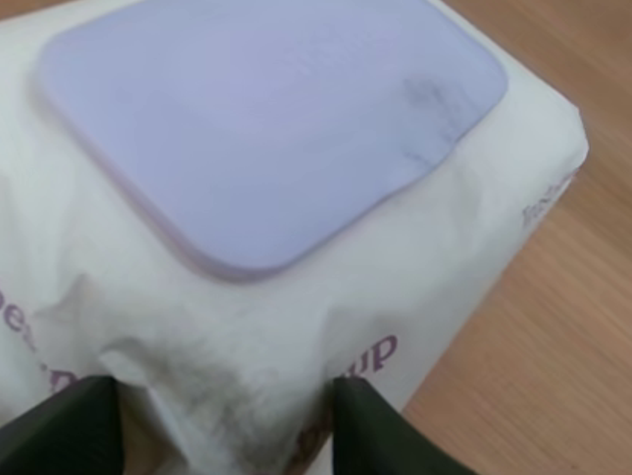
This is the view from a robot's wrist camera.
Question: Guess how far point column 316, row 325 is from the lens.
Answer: Estimated at 10.7 cm.

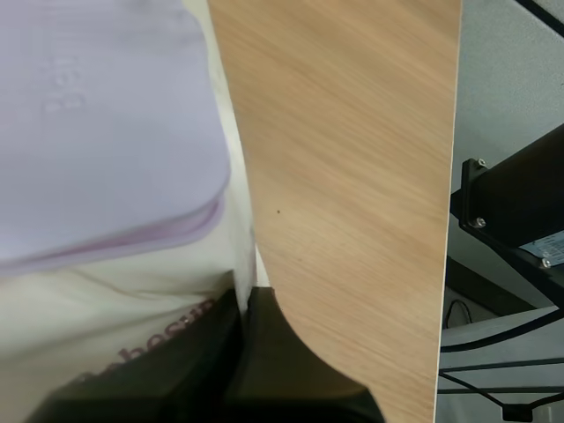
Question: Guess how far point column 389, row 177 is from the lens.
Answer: Estimated at 26.1 cm.

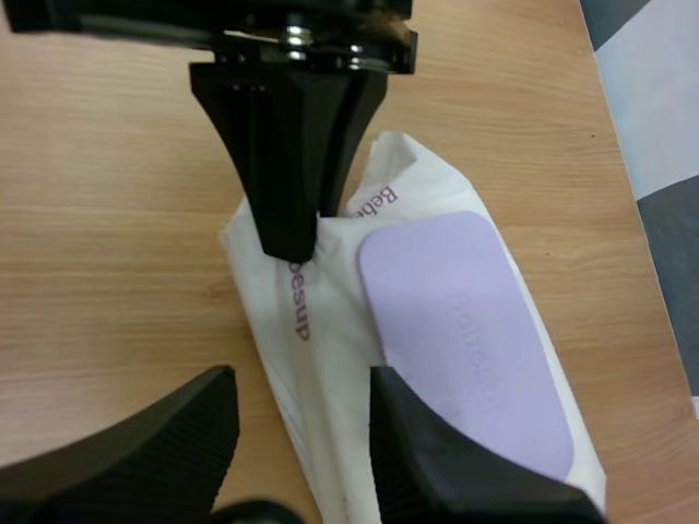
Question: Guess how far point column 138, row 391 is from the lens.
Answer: Estimated at 18.8 cm.

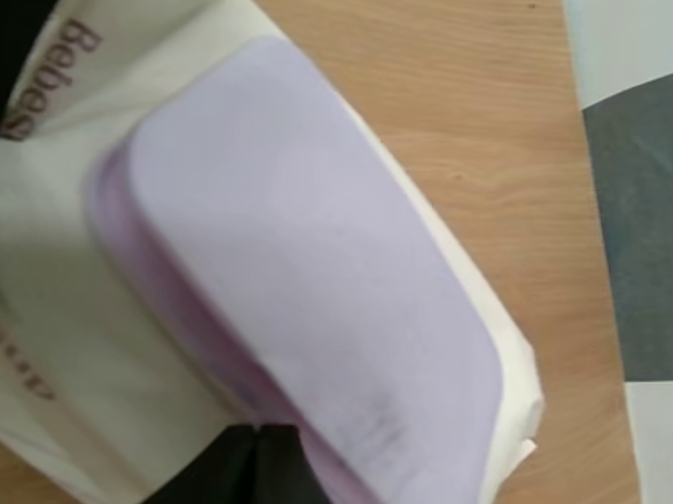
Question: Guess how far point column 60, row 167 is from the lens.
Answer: Estimated at 11.3 cm.

